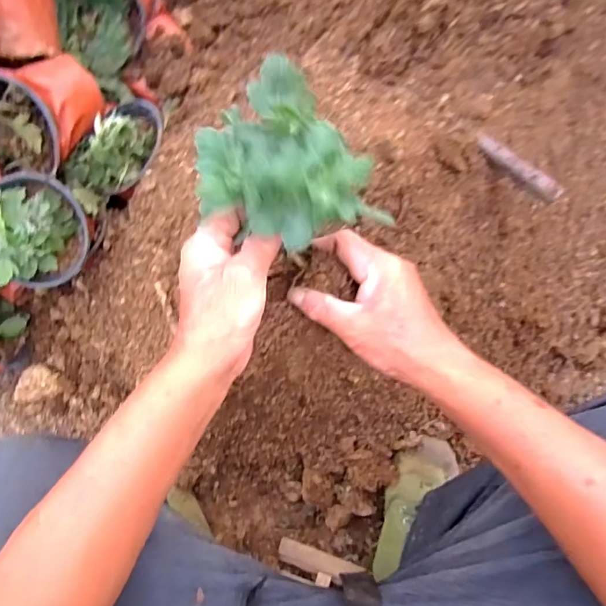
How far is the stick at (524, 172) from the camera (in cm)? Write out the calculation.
Edge pixels: (476, 139), (559, 197)
Physical size ~ 10.4 cm
Apparent size = sqrt((559 - 476)**2 + (197 - 139)**2) = 101 px
Focal length ~ 460 px
Depth = focal length * physical size / apparent size = 460 * 10.4 / 101 = 47.4 cm
